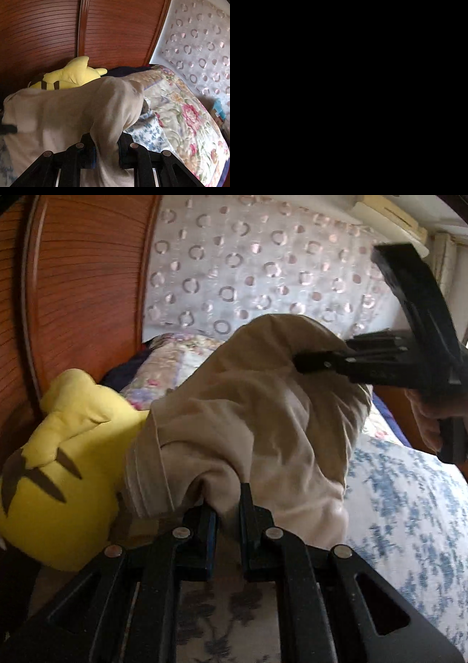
> If I'm looking through this camera, how far away is the brown slatted wooden wardrobe at column 37, row 31?
approximately 40.3 centimetres
> I'd like the distance from the camera to pixel column 158, row 157.
approximately 6.6 centimetres
> Estimate depth: pixel column 177, row 58.
approximately 154.8 centimetres
> Which is the more faraway one, pixel column 35, row 107 or pixel column 171, row 49?
pixel column 171, row 49
> Please tell me the depth of pixel column 161, row 59 as seen from the camera.
approximately 182.6 centimetres
> Along the viewing direction, how far away is pixel column 24, row 129?
approximately 11.9 centimetres
> How far is pixel column 43, row 36 from me, looking through this camera?
approximately 44.5 centimetres
